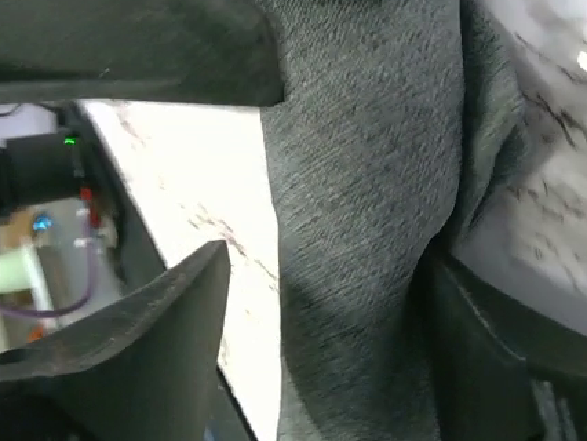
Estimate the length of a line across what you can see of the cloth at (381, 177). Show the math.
True size ≈ 5.5 cm
Edges: (271, 182), (507, 172)
Size in the image = √((507 - 271)² + (182 - 172)²) = 236 px
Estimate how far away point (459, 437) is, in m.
0.105
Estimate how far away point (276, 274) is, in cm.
23.8
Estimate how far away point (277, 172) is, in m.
0.121
